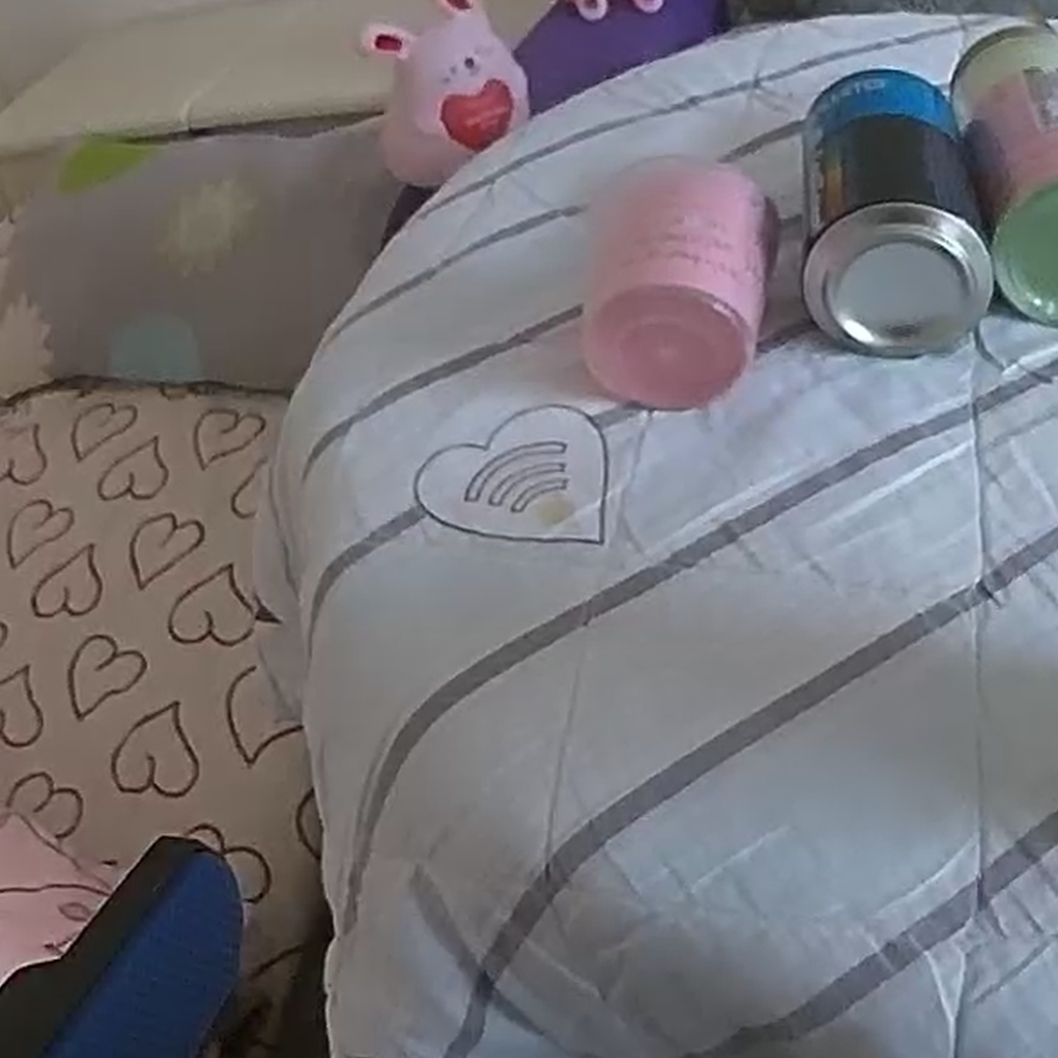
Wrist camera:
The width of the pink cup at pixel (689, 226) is 5.6 cm.
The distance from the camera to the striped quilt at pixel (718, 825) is 26.4 cm.
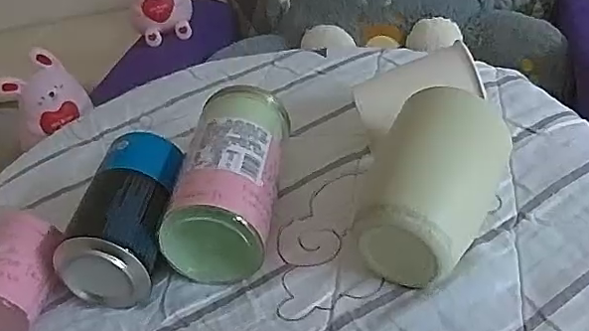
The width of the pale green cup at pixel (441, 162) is 7.1 cm.
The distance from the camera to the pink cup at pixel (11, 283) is 35.5 cm.
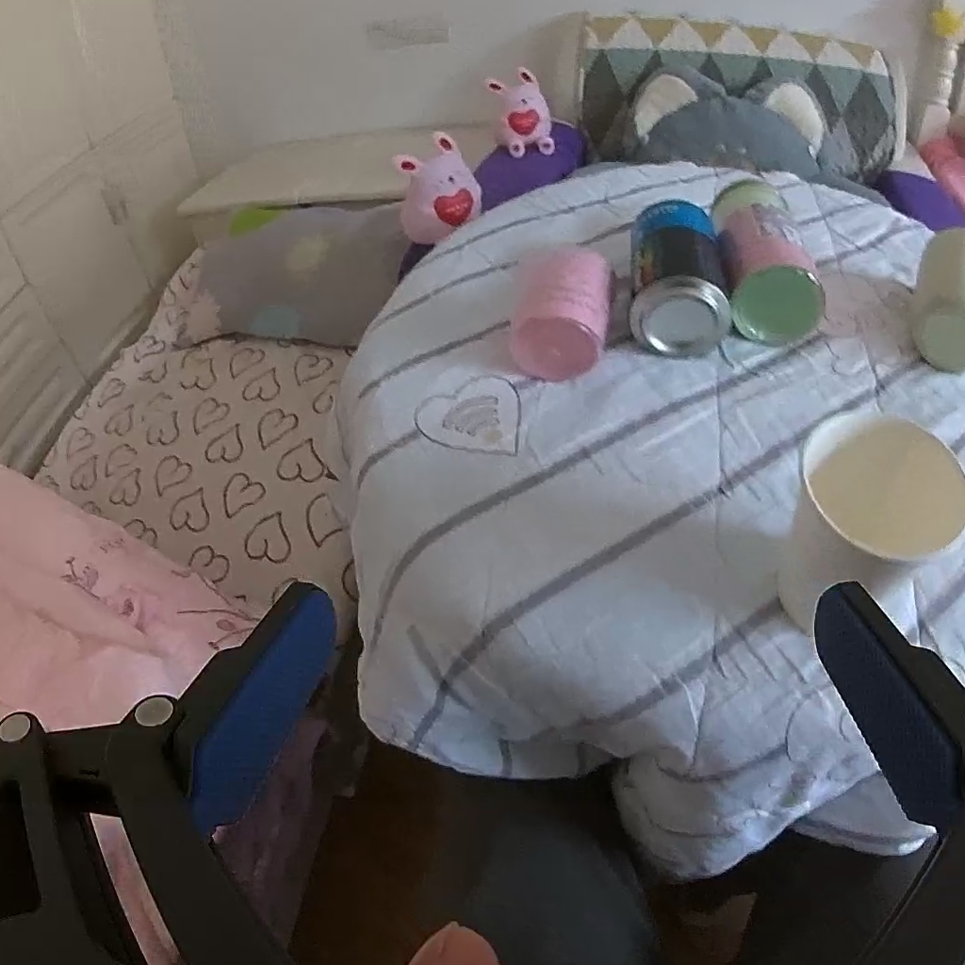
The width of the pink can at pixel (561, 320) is 5.5 cm.
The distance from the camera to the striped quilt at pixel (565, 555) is 27.6 cm.
